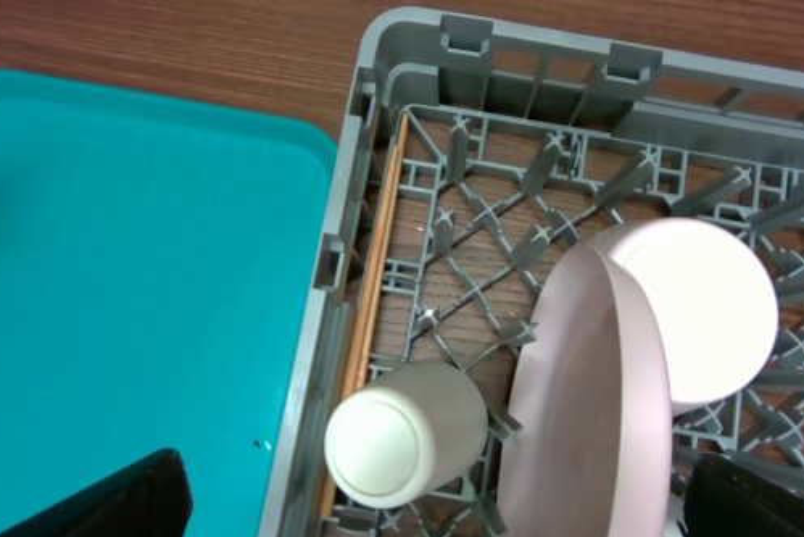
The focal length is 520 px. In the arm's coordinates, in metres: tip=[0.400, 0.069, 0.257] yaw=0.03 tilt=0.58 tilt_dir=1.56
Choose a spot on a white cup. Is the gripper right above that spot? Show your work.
White cup: pixel (405, 429)
Spot straight below the gripper: (427, 410)
Gap right in the picture ~ -0.010 m
Gap up in the picture ~ -0.009 m
Picture right, in the arm's axes = (cos(yaw), sin(yaw)) = (cos(0.03), sin(0.03)) = (1.000, 0.030)
Picture up, in the arm's axes = (-sin(yaw), cos(yaw)) = (-0.030, 1.000)
Move = gap right * picture right + gap up * picture up = -0.010 * (1.000, 0.030) + (-0.009) * (-0.030, 1.000) = (-0.010, -0.009) m
New position = tip + move = (0.400, 0.069) + (-0.010, -0.009) = (0.390, 0.060) m
Length of the move = sqrt((-0.010)**2 + (-0.009)**2) = 0.013 m
Lined up (within 0.02 m)? 0.013 < 0.02, so yes
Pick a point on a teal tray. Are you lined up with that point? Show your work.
Teal tray: pixel (126, 203)
Spot straight below the gripper: (427, 410)
Gap right in the picture ~ -0.218 m
Gap up in the picture ~ 0.136 m
Picture right, in the arm's axes = (cos(yaw), sin(yaw)) = (cos(0.03), sin(0.03)) = (1.000, 0.030)
Picture up, in the arm's axes = (-sin(yaw), cos(yaw)) = (-0.030, 1.000)
Move = gap right * picture right + gap up * picture up = -0.218 * (1.000, 0.030) + 0.136 * (-0.030, 1.000) = (-0.222, 0.129) m
New position = tip + move = (0.400, 0.069) + (-0.222, 0.129) = (0.178, 0.198) m
Length of the move = sqrt((-0.222)**2 + 0.129**2) = 0.257 m
Lined up (within 0.02 m)? 0.257 >= 0.02, so no
